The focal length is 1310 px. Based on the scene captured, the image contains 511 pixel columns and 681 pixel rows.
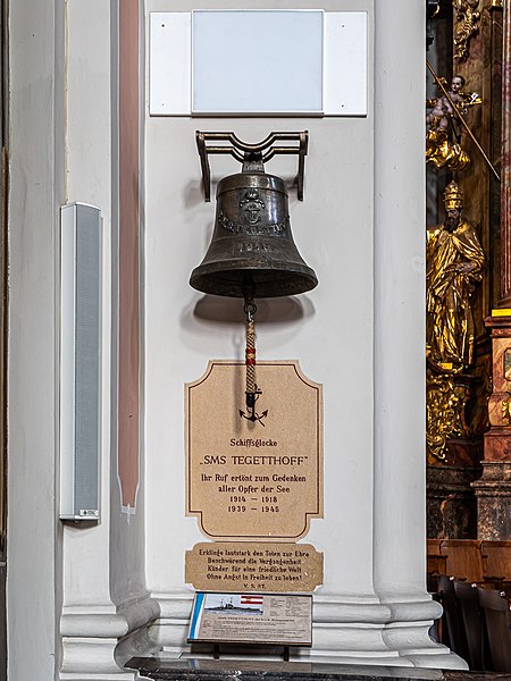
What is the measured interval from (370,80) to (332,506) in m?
1.66

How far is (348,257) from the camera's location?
16.5 feet

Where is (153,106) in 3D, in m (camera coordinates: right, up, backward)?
(-0.40, 0.92, -5.13)

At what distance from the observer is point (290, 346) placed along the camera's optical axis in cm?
502

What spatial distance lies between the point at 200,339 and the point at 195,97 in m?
0.95

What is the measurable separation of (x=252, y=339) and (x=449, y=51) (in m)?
6.90

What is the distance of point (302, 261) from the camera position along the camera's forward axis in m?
4.69

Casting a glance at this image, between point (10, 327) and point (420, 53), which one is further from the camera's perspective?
point (420, 53)

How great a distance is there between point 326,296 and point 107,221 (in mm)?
972

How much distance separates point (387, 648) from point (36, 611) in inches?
52.8

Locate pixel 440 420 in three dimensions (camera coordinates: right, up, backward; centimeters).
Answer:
(147, -64, -1038)

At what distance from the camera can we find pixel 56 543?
427 centimetres

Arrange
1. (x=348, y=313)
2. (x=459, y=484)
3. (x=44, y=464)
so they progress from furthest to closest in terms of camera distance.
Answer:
(x=459, y=484)
(x=348, y=313)
(x=44, y=464)

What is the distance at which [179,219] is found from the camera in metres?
5.09

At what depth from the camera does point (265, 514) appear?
4949 millimetres

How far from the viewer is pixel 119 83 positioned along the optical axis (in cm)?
471

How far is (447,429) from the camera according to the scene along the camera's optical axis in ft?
34.1

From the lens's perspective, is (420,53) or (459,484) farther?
(459,484)

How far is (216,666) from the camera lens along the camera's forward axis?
4.46 m

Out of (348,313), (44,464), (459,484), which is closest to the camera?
(44,464)

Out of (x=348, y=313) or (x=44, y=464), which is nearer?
(x=44, y=464)

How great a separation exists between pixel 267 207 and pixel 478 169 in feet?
21.2

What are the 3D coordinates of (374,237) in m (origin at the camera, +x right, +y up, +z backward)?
(0.46, 0.40, -5.04)
